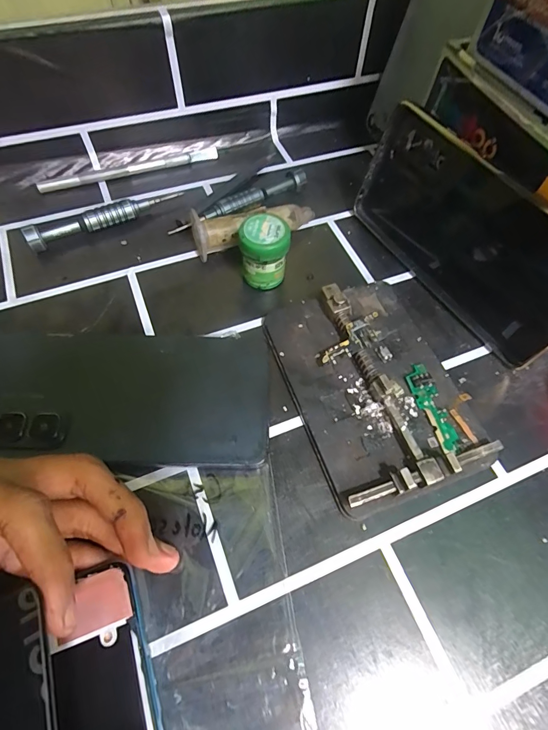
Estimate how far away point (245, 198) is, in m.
0.276
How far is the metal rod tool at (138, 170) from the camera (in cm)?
30.4
